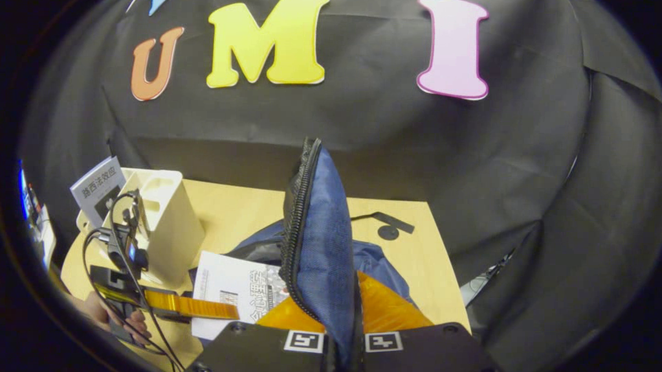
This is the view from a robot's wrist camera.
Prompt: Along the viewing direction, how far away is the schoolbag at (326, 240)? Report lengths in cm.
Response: 10 cm.

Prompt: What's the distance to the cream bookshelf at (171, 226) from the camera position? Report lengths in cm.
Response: 37 cm.

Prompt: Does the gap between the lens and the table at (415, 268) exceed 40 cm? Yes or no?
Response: Yes.

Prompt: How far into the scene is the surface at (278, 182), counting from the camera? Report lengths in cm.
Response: 71 cm.

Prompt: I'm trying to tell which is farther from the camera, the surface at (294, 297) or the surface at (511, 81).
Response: The surface at (511, 81).

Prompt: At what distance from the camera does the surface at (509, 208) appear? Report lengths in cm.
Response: 61 cm.

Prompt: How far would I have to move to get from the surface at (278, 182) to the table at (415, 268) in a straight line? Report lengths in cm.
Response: 49 cm.

